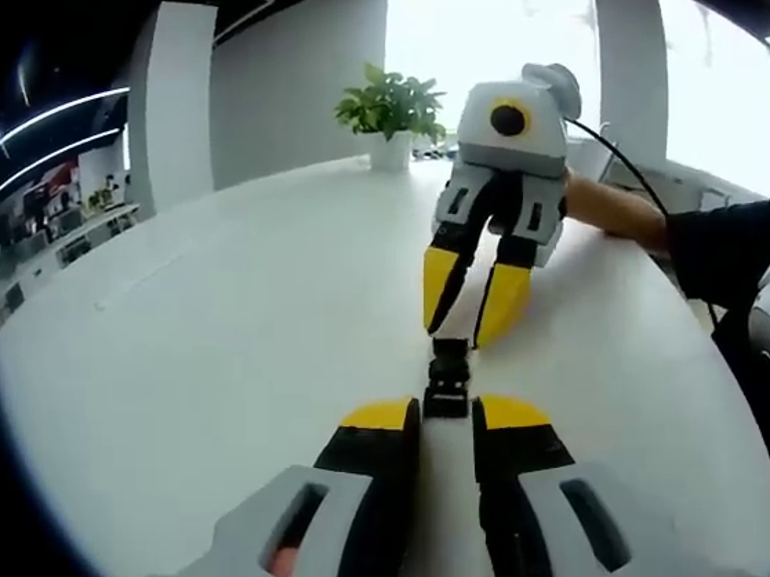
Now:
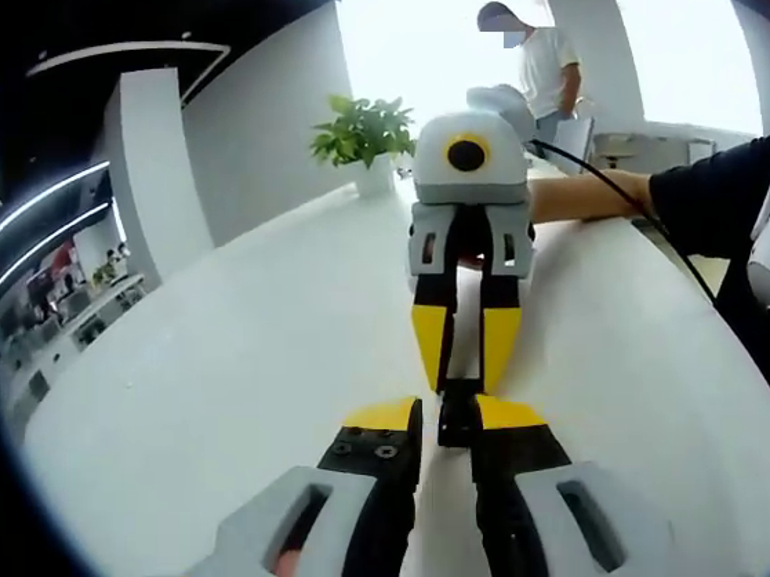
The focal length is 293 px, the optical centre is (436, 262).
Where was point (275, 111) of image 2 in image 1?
[305, 70]
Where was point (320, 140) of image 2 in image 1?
[346, 104]
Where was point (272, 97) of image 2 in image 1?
[305, 56]
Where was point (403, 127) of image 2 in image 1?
[430, 109]
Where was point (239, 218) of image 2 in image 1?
[246, 169]
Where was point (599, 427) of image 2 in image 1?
[597, 434]
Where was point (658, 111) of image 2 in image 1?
[679, 153]
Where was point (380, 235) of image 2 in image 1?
[390, 208]
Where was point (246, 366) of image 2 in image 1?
[230, 309]
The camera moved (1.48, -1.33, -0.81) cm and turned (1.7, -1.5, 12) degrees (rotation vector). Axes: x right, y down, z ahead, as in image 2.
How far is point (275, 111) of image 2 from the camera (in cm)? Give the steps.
In image 1: (305, 70)
Lens distortion: too large to triangulate
Estimated depth ≈ 209.6 cm
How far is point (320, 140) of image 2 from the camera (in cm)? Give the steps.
In image 1: (346, 104)
Lens distortion: too large to triangulate
Estimated depth ≈ 87.4 cm
